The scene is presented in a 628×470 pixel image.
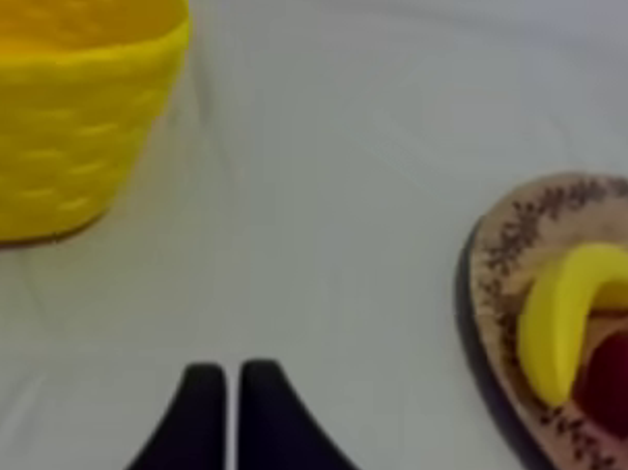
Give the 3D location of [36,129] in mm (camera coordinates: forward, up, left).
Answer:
(347, 48, 125)

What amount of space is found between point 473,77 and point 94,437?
18.06 inches

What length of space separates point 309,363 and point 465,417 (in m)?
0.082

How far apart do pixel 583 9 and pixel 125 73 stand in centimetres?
55.0

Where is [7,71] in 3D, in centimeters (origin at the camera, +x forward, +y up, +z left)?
(31.8, 7.0, 12.9)

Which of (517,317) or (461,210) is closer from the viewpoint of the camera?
(517,317)

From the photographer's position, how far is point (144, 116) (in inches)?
15.11

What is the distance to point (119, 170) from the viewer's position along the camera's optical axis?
40.3 centimetres

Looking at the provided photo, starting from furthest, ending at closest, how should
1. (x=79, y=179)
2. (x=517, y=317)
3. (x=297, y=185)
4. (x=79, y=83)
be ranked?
(x=297, y=185) > (x=517, y=317) > (x=79, y=179) > (x=79, y=83)

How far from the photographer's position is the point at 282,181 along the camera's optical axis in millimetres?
500

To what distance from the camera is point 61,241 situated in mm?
414

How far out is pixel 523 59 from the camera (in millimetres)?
711

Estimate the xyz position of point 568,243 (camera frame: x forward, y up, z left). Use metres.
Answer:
(0.502, -0.005, -0.165)

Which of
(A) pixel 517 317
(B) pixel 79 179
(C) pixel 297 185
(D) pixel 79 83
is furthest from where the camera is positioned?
(C) pixel 297 185

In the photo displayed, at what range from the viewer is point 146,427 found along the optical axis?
33.9 centimetres

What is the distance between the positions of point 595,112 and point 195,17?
35.4cm

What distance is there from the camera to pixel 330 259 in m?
0.455

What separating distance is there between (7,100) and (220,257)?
0.152 metres

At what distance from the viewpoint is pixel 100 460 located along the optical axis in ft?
1.050

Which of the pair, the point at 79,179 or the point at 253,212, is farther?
the point at 253,212

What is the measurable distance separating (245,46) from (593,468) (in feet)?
1.341

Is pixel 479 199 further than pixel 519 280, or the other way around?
pixel 479 199

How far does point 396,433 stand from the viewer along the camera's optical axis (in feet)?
1.216
